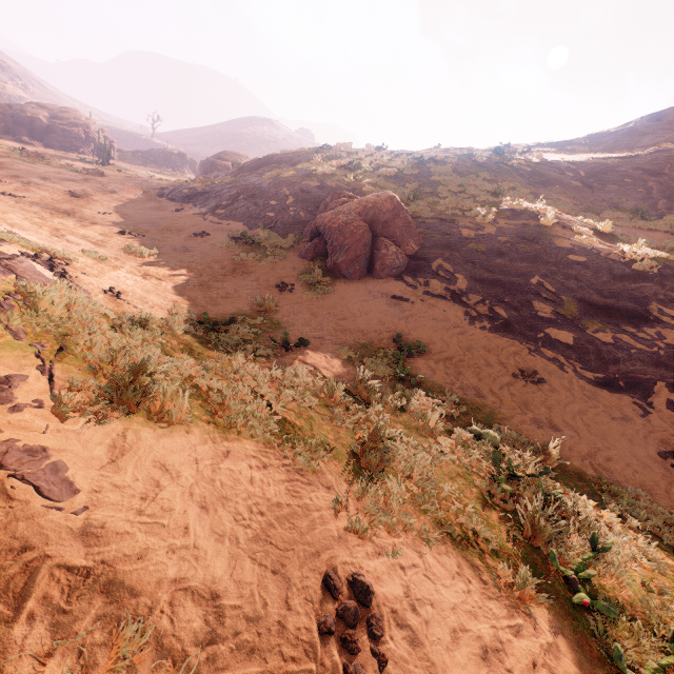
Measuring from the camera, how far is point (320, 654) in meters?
2.26

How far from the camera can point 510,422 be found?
614 cm

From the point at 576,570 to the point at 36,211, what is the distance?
17174 mm

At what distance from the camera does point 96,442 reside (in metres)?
2.91

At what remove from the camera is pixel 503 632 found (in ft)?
9.41

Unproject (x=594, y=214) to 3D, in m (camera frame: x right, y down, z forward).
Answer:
(13.12, -6.25, 17.17)

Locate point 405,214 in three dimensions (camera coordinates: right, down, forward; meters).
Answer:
(2.50, -4.45, 12.23)

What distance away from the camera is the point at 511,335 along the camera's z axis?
9023mm

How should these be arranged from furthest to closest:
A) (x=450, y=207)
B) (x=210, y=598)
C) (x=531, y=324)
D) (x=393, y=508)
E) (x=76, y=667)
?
(x=450, y=207)
(x=531, y=324)
(x=393, y=508)
(x=210, y=598)
(x=76, y=667)

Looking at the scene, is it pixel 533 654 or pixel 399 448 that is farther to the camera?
pixel 399 448

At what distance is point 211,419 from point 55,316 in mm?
2295

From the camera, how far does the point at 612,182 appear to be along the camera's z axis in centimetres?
1933

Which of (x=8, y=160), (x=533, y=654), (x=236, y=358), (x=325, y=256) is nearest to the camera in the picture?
(x=533, y=654)

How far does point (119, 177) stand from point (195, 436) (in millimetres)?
30304

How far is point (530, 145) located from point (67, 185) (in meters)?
35.6

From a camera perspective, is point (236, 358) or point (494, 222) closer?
point (236, 358)

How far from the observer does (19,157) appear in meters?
25.8

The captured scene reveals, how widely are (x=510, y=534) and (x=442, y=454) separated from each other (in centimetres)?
124

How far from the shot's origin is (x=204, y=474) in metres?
3.19

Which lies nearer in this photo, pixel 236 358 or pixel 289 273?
pixel 236 358

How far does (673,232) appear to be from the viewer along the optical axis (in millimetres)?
14359

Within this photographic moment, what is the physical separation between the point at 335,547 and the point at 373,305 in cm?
732

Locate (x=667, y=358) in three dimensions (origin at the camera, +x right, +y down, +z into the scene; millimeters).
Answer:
(7807, 510, 7969)
